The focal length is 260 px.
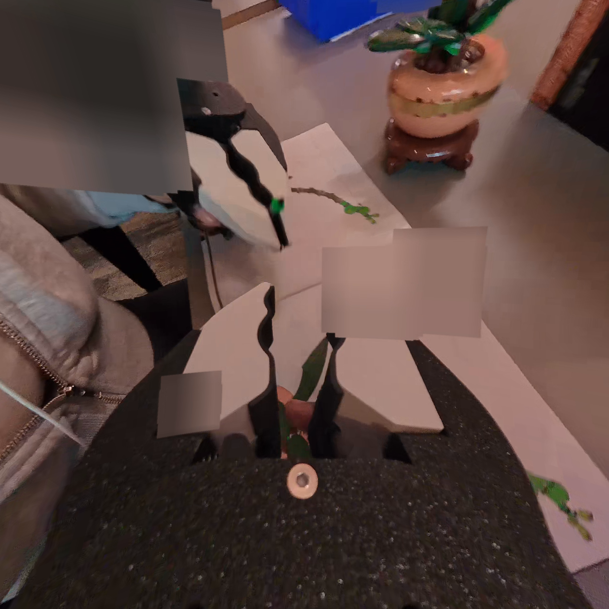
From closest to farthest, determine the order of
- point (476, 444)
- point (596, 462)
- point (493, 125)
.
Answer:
point (476, 444)
point (596, 462)
point (493, 125)

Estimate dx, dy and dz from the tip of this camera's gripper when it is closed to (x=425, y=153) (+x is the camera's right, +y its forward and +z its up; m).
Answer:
(0.104, 0.074, 0.118)

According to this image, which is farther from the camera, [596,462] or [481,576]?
[596,462]

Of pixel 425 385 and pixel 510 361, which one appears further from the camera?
pixel 510 361

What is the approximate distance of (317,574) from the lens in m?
0.039

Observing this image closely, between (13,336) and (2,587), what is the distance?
0.144 m

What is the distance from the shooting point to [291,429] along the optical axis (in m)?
0.166

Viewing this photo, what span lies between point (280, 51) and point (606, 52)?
0.394 meters

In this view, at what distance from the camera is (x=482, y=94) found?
0.177 metres

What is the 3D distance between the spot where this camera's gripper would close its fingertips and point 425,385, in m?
0.086

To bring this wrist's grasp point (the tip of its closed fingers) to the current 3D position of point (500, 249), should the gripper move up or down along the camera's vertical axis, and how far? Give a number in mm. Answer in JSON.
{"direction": "up", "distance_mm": 31}

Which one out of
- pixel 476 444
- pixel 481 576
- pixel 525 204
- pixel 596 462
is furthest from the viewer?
pixel 525 204

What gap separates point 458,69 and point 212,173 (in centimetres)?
18.8

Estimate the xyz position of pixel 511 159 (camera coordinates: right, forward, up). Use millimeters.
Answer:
(183, 226, 128)

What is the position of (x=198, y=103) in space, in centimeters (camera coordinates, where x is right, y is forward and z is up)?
(-6.9, 16.7, 13.2)

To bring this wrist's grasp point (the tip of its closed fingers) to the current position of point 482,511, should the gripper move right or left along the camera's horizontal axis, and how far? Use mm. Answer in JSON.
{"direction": "right", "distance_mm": 35}

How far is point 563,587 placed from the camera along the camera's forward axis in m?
0.041

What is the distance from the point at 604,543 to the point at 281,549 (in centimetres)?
17.8

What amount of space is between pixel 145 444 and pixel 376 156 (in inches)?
11.56

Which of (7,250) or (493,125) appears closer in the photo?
(7,250)

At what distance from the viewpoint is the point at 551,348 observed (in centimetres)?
15.8

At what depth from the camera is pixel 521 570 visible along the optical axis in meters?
0.039

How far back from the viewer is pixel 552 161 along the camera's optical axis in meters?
0.217

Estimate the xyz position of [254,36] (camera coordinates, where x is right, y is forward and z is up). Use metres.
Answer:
(-0.086, 0.442, 0.464)

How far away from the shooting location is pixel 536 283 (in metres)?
0.176

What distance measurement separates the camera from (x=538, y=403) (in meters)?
0.147

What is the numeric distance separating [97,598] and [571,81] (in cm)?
38.7
